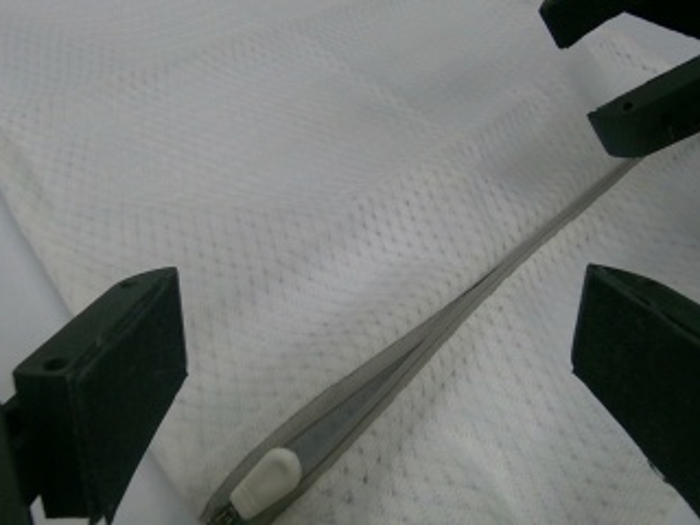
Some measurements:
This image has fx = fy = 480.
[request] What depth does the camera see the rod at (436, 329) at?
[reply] 17.8 centimeters
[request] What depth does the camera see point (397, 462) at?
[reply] 14.7 centimeters
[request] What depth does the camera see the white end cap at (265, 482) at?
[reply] 10.1 centimeters
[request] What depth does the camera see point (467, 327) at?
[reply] 18.0 centimeters
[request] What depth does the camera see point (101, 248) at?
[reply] 18.4 centimeters
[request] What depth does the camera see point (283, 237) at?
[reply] 19.8 centimeters
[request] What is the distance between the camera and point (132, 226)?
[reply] 19.3 centimeters
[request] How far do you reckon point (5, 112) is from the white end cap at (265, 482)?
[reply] 23.4 centimeters
